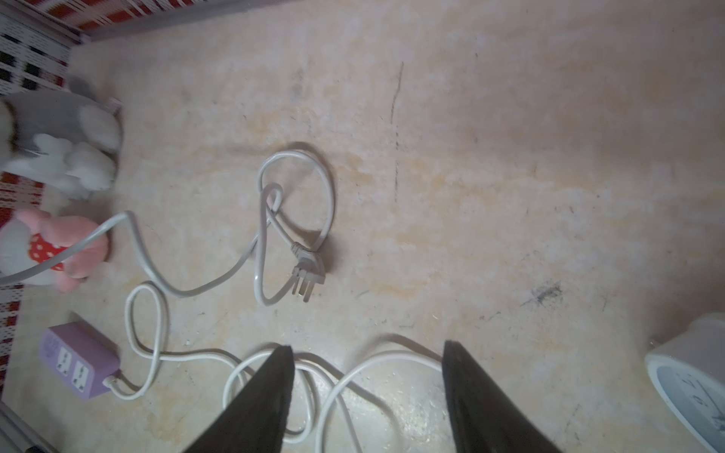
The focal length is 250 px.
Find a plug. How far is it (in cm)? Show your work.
Position in the image: (308, 269)
Edges: (308, 249), (308, 300)
Size in pixels = 300 - 249 = 51 px
Physical size ≈ 5.8 cm
Depth = focal length * physical size / size in pixels = 250 * 5.8 / 51 = 28.4 cm
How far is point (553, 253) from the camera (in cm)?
22.0
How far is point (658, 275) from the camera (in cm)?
19.5
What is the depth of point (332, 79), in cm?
31.5
